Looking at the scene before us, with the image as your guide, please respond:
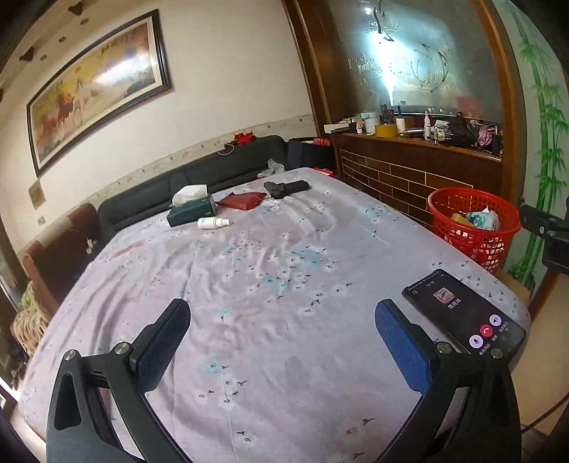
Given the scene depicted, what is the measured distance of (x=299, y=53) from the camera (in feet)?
4.117

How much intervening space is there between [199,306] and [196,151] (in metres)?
1.739

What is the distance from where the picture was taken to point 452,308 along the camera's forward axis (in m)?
0.177

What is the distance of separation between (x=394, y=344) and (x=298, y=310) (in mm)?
184

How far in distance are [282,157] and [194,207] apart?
45.69 inches

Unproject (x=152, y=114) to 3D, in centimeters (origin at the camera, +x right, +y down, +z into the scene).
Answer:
(-113.1, -105.8, 142.6)

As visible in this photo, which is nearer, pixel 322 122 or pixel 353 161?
pixel 353 161

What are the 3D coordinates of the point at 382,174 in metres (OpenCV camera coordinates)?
(0.463, -0.293, 0.919)

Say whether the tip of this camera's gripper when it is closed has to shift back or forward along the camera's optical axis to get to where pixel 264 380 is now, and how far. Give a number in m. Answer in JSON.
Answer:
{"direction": "forward", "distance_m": 0.051}

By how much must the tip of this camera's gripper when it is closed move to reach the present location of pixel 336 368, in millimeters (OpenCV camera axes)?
(51, 90, 47)

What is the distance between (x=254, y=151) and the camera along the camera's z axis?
5.277 ft

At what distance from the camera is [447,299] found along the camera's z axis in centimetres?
19.1

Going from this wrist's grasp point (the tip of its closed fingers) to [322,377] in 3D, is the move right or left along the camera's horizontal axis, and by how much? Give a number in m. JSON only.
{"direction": "right", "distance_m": 0.037}

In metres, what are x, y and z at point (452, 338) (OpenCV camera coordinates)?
(0.169, 0.101, 0.152)

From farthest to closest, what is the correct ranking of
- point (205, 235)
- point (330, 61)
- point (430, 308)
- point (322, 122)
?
point (322, 122), point (330, 61), point (205, 235), point (430, 308)

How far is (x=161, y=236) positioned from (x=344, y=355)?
0.578 m

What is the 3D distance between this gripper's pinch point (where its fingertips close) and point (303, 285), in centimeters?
16.9

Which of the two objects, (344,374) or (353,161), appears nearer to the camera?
(344,374)

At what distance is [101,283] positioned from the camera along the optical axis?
411mm

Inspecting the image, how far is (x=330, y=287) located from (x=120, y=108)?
2.163 metres

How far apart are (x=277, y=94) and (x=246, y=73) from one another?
34.5cm

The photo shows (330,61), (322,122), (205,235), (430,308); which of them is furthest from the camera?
(322,122)

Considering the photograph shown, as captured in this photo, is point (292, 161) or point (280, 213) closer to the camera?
point (280, 213)

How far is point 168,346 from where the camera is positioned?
0.077 metres

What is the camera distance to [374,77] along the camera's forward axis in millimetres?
877

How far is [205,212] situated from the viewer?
599mm

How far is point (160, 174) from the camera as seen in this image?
5.392 feet
